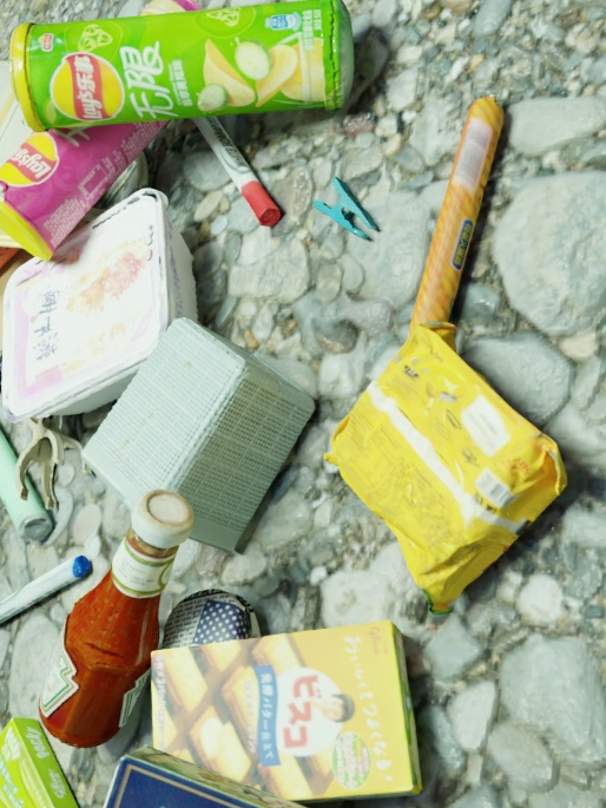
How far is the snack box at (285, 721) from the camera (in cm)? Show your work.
Edges: (152, 711), (413, 711)
Actual size ≈ 14.0 cm
Size in pixels = 413 - 152 = 261 px
Focal length ≈ 1080 px
Distance = focal length × actual size / size in pixels = 1080 × 14.0 / 261 = 57.9 cm
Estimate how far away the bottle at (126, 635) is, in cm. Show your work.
Edges: (163, 489), (72, 747)
Actual size ≈ 16.5 cm
Size in pixels = √((163 - 72)² + (747 - 489)²) = 274 px
Distance = focal length × actual size / size in pixels = 1080 × 16.5 / 274 = 65.0 cm
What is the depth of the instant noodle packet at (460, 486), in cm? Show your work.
Edges: (365, 389), (512, 543)
Actual size ≈ 11.3 cm
Size in pixels = √((512 - 365)² + (543 - 389)²) = 213 px
Distance = focal length × actual size / size in pixels = 1080 × 11.3 / 213 = 57.3 cm
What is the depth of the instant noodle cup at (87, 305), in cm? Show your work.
Edges: (2, 373), (189, 251)
Actual size ≈ 16.4 cm
Size in pixels = √((189 - 2)² + (373 - 251)²) = 223 px
Distance = focal length × actual size / size in pixels = 1080 × 16.4 / 223 = 79.4 cm
